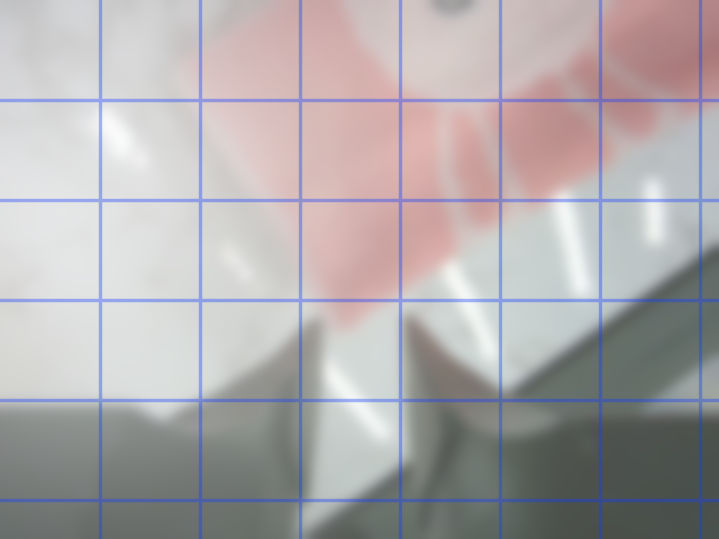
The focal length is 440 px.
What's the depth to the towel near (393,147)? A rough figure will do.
169 millimeters.

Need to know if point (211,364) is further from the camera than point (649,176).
No.

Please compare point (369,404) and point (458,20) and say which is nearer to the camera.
Point (458,20).

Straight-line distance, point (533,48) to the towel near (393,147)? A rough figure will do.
69 millimeters.

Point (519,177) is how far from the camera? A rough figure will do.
186 millimeters.

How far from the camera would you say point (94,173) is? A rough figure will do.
157 millimeters.

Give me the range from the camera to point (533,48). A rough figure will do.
173 millimeters.

